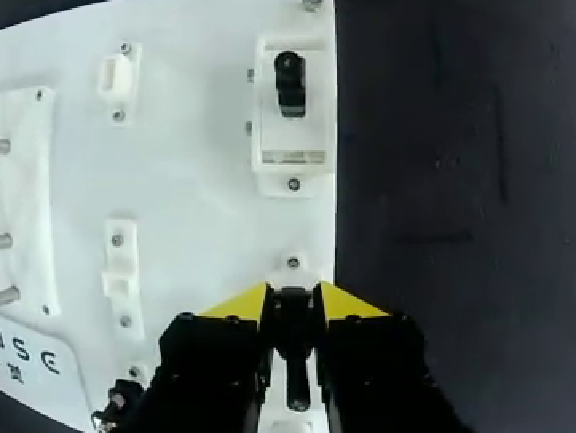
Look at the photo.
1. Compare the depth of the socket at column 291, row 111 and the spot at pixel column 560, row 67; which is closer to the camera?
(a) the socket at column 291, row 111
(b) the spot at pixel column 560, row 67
(a)
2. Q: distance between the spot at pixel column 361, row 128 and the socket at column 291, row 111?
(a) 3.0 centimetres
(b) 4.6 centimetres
(b)
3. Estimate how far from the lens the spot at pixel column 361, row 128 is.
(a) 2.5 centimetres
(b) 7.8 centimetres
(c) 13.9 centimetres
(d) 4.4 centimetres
(c)
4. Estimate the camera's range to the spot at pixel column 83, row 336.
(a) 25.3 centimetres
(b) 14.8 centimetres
(b)
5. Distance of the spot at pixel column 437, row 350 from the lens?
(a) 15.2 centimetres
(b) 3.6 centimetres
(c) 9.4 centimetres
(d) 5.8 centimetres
(a)
